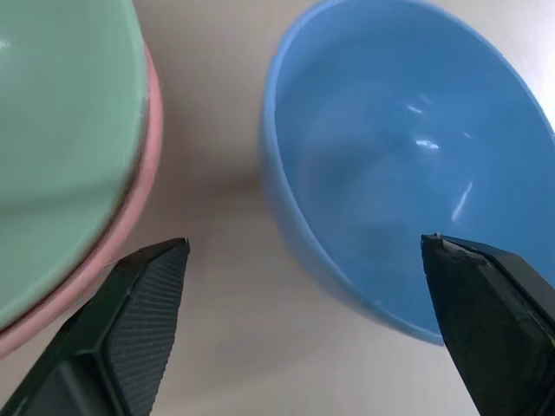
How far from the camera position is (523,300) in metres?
0.065

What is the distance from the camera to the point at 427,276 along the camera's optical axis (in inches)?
3.91

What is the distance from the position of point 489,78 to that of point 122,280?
0.165m

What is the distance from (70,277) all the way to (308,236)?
0.206 feet

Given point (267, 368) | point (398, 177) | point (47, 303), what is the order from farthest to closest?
point (398, 177), point (267, 368), point (47, 303)

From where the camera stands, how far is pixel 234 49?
158mm

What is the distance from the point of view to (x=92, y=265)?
0.086 metres

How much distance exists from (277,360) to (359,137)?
0.348 feet

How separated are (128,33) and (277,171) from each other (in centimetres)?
5.4

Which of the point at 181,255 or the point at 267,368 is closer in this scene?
the point at 181,255

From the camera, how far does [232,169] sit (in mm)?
141

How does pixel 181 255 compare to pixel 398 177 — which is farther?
pixel 398 177

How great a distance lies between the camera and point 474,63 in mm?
147

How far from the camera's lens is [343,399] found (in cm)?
13.5

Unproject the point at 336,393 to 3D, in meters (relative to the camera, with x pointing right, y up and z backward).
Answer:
(0.025, -0.073, -0.135)

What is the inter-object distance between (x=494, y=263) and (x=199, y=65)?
0.438ft

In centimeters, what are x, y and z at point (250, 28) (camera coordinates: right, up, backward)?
(-1.1, 8.8, -16.5)

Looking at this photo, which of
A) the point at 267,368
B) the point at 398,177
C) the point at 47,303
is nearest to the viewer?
the point at 47,303

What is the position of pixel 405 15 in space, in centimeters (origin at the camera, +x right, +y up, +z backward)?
(5.1, 7.5, -13.1)

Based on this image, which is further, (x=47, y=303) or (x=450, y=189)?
(x=450, y=189)

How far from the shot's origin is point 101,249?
8.8cm

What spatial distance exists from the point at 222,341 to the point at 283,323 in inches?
0.96

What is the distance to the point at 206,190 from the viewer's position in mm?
134
